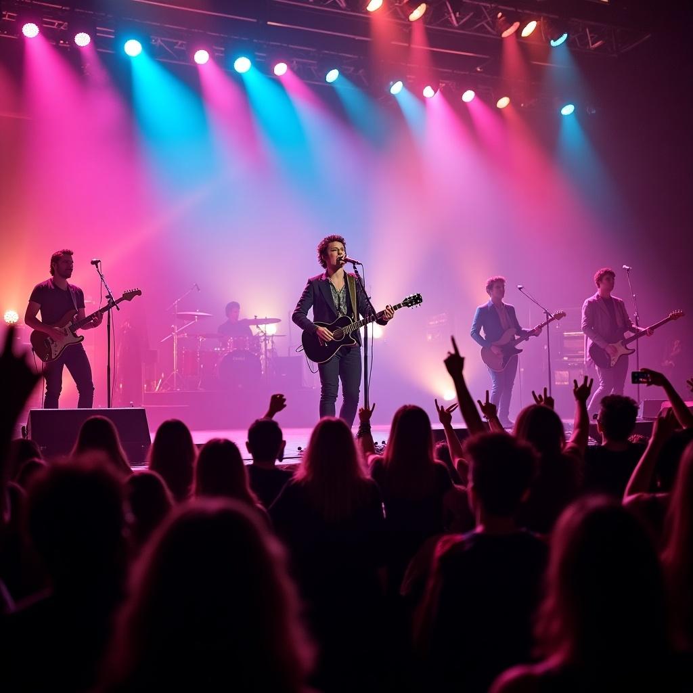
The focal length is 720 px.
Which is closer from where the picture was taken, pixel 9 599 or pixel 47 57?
pixel 9 599

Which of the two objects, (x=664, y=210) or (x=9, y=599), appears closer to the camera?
(x=9, y=599)

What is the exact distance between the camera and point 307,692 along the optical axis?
1139 mm

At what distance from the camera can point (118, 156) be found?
41.2ft

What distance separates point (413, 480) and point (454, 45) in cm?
910

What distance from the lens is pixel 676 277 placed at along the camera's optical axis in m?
11.8

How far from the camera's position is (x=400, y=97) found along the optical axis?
40.6 ft

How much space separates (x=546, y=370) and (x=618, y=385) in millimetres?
4014

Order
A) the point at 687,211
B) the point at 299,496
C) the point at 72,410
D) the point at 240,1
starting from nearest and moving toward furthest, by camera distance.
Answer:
the point at 299,496 → the point at 72,410 → the point at 240,1 → the point at 687,211

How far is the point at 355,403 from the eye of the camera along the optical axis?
692 cm

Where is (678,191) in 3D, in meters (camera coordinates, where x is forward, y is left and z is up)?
(11.61, -5.36, 2.49)

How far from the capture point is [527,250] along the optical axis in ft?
45.0

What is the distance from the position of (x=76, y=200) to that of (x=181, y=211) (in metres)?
1.88

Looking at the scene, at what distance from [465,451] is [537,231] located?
39.3ft

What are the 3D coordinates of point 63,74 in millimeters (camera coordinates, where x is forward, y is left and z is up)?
(10734, 4215, 4063)

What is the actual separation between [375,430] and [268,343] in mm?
5070

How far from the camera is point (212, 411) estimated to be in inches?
458

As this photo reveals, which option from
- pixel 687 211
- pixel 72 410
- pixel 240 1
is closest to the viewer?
pixel 72 410

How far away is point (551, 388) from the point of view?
12.7 m

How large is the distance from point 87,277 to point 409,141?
6.52 metres

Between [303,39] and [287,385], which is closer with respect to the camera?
[303,39]

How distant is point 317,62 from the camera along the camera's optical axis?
417 inches

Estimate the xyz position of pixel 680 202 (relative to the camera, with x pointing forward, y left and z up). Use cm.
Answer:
(1162, -540, 232)
